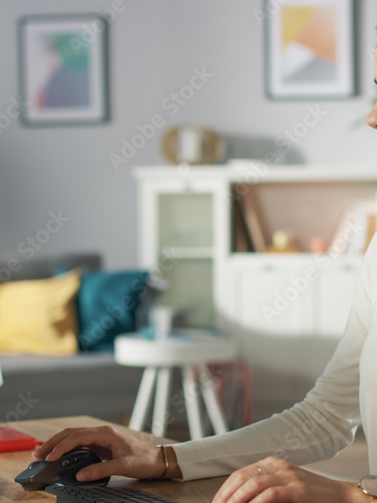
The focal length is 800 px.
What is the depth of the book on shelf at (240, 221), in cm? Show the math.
Endpoints: (232, 194), (247, 252)
Actual size ≈ 31.5 cm
Apparent size = √((247 - 232)² + (252 - 194)²) = 60 px
Distance from the camera = focal length · actual size / apparent size = 800 · 31.5 / 60 = 420.0 cm
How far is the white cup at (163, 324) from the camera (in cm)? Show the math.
Endpoints: (161, 305), (161, 339)
Actual size ≈ 14.8 cm
Apparent size = 339 - 305 = 34 px
Distance from the camera = focal length · actual size / apparent size = 800 · 14.8 / 34 = 348.2 cm
